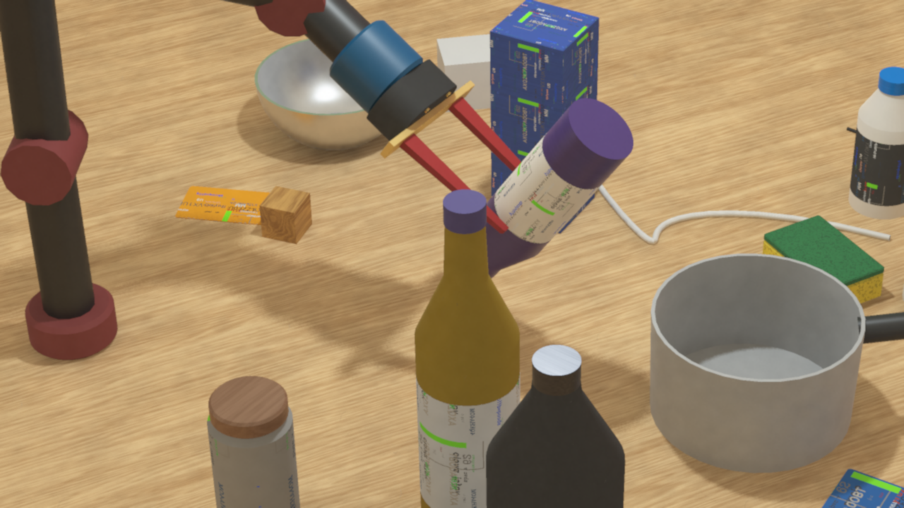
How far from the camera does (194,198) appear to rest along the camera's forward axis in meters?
1.95

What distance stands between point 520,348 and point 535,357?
1.678ft

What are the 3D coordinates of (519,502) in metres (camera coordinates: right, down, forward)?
(0.042, 0.153, 1.258)

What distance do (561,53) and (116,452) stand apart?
0.52 m

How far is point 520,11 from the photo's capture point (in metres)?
1.84

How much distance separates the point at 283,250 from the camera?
6.168ft

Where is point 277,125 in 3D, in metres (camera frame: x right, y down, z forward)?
(-0.171, -0.126, 1.991)

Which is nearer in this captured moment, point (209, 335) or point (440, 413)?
point (440, 413)

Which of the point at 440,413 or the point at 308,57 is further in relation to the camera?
the point at 308,57

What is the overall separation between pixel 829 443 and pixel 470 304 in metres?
0.37

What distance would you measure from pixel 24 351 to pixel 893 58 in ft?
3.16

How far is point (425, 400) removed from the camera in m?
1.48

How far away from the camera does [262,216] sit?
6.180 ft

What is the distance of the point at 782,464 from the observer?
5.295 ft

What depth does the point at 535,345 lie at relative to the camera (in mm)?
1757

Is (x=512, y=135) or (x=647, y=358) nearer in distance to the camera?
(x=647, y=358)

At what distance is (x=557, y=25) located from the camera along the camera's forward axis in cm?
181.6

